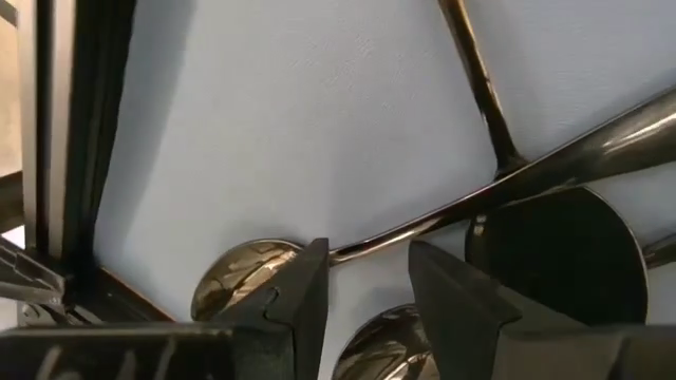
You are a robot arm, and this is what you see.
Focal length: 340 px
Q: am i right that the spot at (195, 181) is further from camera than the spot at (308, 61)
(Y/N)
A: Y.
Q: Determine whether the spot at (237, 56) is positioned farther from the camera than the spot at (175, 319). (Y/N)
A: N.
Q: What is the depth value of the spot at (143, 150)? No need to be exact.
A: Around 118 millimeters.
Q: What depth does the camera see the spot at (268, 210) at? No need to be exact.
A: Around 111 millimeters.
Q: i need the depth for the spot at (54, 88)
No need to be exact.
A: Around 108 millimeters.
